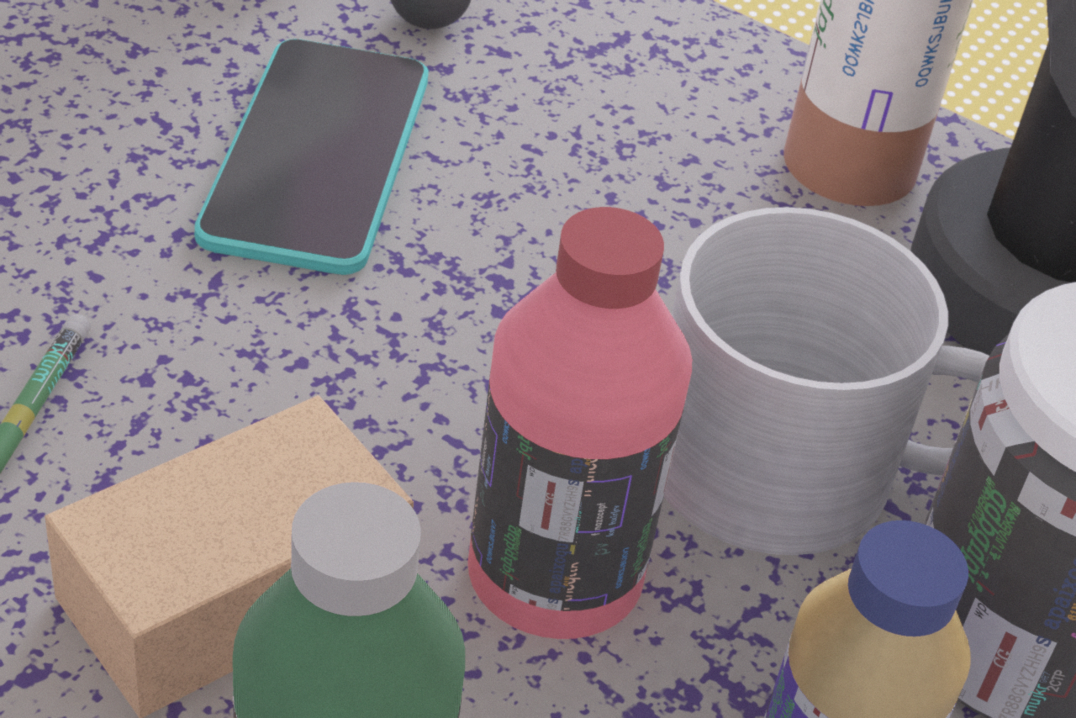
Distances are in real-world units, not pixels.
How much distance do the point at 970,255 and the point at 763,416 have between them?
164 millimetres

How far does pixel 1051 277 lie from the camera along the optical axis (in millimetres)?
709

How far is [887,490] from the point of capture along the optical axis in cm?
64.5

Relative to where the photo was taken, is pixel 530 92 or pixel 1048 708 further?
pixel 530 92

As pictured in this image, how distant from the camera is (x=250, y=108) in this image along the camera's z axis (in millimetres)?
778

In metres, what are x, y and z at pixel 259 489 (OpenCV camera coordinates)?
(-0.089, 0.042, 0.580)

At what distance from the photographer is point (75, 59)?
2.638 ft

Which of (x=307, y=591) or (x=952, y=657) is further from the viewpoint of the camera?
(x=952, y=657)

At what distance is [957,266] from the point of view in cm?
71.2

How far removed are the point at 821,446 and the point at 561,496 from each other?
9.9 centimetres

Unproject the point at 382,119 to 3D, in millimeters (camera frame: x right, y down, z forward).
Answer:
(-67, -103, 782)

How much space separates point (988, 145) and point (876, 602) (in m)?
0.396

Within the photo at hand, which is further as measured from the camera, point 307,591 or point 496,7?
point 496,7

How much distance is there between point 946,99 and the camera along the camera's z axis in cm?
218.9

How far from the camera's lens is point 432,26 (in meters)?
0.836

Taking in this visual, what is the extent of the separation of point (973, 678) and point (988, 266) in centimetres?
19.1

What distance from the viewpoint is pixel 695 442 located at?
2.044ft
